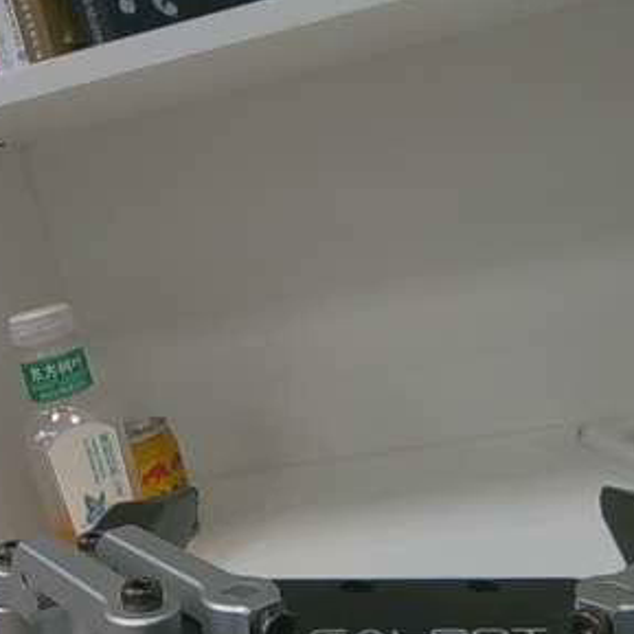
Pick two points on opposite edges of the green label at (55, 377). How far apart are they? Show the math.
True size: about 3.8 cm
Edges: (28, 386), (88, 367)
Apparent size = sqrt((88 - 28)^2 + (386 - 367)^2) = 63 px
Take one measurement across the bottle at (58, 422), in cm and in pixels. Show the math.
True size: about 4.9 cm
Edges: (26, 431), (105, 411)
Apparent size = sqrt((105 - 26)^2 + (431 - 411)^2) = 81 px
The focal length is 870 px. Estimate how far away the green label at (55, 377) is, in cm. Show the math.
Distance from the camera = focal length * true size / apparent size = 870 * 3.8 / 63 = 52.5 cm
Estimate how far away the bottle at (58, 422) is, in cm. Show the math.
Distance from the camera = focal length * true size / apparent size = 870 * 4.9 / 81 = 52.6 cm
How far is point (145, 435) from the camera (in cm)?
62.5
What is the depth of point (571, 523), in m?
0.538
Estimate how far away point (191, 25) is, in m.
0.448
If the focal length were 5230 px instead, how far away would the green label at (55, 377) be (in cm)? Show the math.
Distance from the camera = focal length * true size / apparent size = 5230 * 3.8 / 63 = 315.5 cm
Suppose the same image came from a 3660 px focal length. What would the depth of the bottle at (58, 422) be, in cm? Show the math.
Distance from the camera = focal length * true size / apparent size = 3660 * 4.9 / 81 = 221.4 cm
